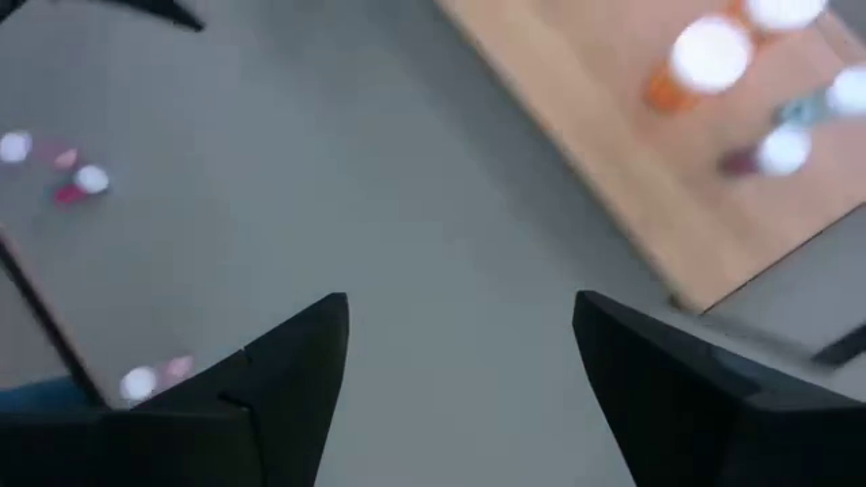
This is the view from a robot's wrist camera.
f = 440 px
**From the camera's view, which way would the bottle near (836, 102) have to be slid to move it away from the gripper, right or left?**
right

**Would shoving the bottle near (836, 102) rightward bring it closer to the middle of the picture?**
no

